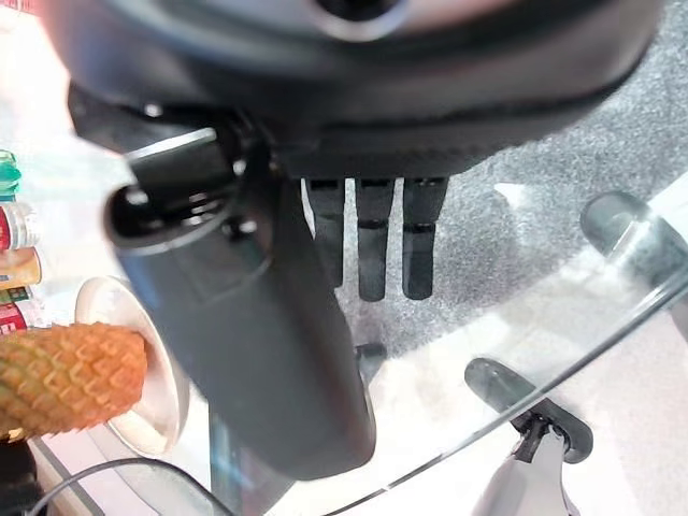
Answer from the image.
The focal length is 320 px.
what is distance of the point at x=227, y=245 to the camera
No need to be exact. Write numbers in words.
=> fifty-one millimetres
Work out how far the point at x=188, y=280 is from the camera's viewpoint. No need to be exact. Write numbers in words.
=> fifty-two millimetres
Range to the point at x=569, y=195? No need to be exact. Write numbers in words.
=> five hundred seven millimetres
Please tell me the depth of the point at x=302, y=467 as seen from the camera. No need to be exact. Write numbers in words.
=> ninety-three millimetres
Could you work out the distance between the point at x=368, y=146 and the point at x=302, y=467? No need to be exact. Write numbers in words.
=> eighty-eight millimetres
Distance of the point at x=101, y=112 from the lens? No need to be exact. Write numbers in words.
=> forty-seven millimetres
